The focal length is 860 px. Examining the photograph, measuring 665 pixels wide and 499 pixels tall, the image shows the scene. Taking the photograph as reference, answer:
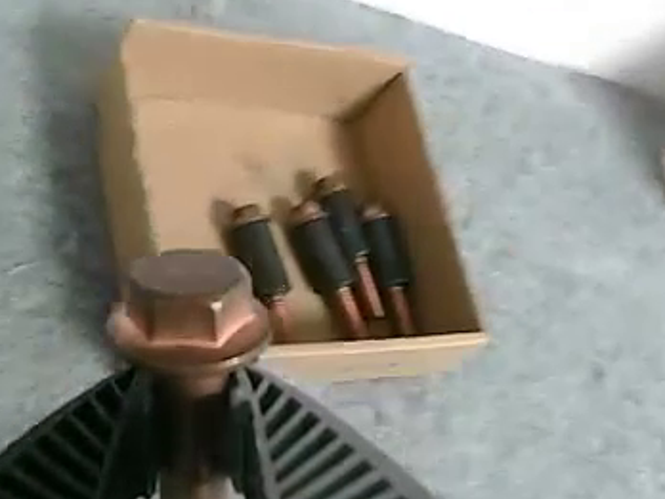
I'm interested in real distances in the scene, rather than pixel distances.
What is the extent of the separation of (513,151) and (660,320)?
13.2 centimetres

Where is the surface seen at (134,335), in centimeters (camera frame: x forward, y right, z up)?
(11.3, -2.6, -1.2)

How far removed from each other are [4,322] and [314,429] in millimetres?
257

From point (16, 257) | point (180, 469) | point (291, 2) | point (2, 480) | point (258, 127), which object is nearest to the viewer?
point (2, 480)

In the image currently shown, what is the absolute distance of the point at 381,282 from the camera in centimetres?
42.6

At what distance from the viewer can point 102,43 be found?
0.414 m

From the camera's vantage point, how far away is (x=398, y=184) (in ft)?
1.463

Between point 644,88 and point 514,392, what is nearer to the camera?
point 514,392

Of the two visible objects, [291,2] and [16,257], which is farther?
[291,2]

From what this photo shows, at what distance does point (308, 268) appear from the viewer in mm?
415

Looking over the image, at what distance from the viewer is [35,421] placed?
0.318 metres

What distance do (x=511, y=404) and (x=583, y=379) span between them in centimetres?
5.7

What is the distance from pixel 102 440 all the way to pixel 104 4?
0.361 m

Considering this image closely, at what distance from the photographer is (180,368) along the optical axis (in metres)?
0.112

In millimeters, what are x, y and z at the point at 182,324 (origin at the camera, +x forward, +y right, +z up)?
(110, -19, -10)

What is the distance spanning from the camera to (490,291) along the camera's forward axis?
0.481 m

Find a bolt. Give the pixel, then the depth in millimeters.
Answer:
[188, 314], 109 millimeters

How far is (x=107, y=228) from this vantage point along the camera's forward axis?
372 mm
